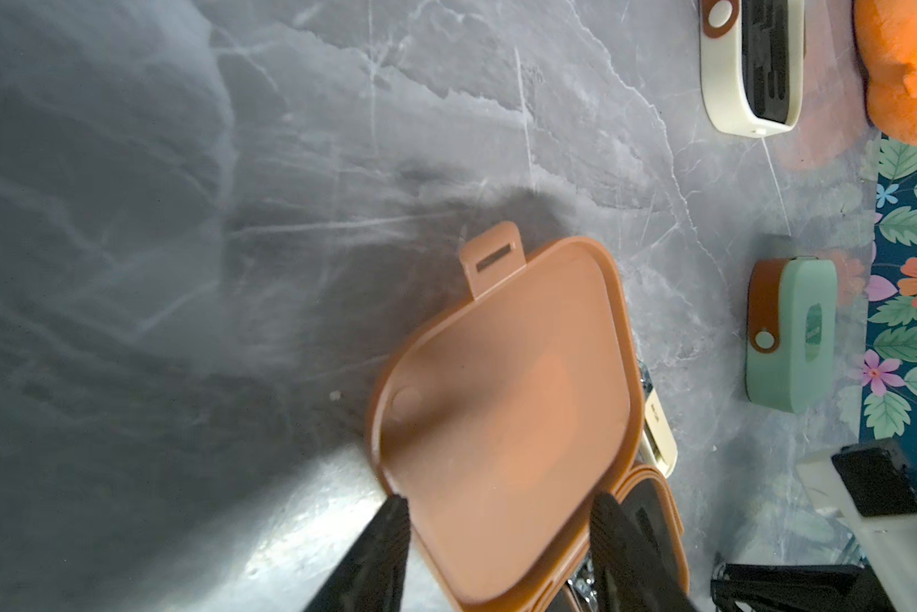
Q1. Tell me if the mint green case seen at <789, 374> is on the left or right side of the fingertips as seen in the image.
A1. right

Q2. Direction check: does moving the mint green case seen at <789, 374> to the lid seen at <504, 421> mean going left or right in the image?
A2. left

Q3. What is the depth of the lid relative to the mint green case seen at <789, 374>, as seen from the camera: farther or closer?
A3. closer

